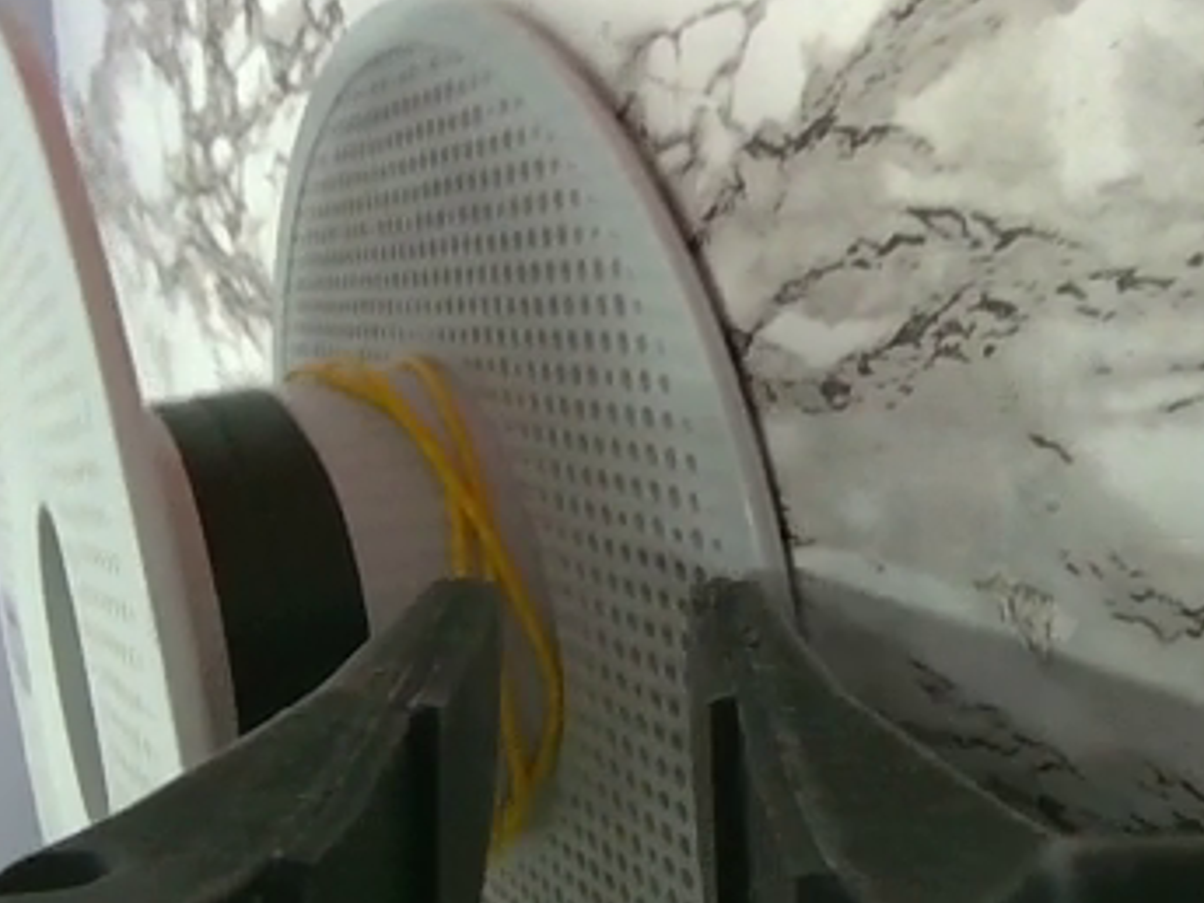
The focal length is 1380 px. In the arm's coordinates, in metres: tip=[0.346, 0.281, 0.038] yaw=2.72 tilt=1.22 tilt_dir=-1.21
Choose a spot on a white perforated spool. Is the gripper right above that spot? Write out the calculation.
White perforated spool: pixel (474, 215)
Spot straight below the gripper: (760, 591)
Offset right in the picture ≈ -0.067 m
Offset up in the picture ≈ 0.044 m
Picture right, in the arm's axes = (cos(yaw), sin(yaw)) = (cos(2.72), sin(2.72)) = (-0.912, 0.409)
Picture up, in the arm's axes = (-sin(yaw), cos(yaw)) = (-0.409, -0.912)
Move = offset right × picture right + offset up × picture up = -0.067 × (-0.912, 0.409) + 0.044 × (-0.409, -0.912) = (0.043, -0.068) m
Target = tip + move = (0.346, 0.281) + (0.043, -0.068) = (0.389, 0.213) m
Length of the move = √(0.043² + (-0.068)²) = 0.080 m
Lined up (within 0.02 m)? 0.080 ≥ 0.02, so no
